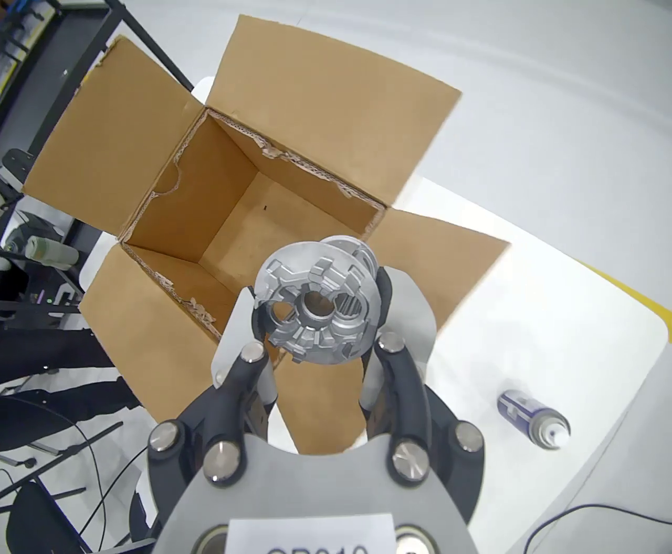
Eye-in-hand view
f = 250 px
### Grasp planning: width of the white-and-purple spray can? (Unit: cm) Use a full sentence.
The true width of the white-and-purple spray can is 4.0 cm.

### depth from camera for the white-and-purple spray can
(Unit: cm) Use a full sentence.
The distance from the camera to the white-and-purple spray can is 26.3 cm.

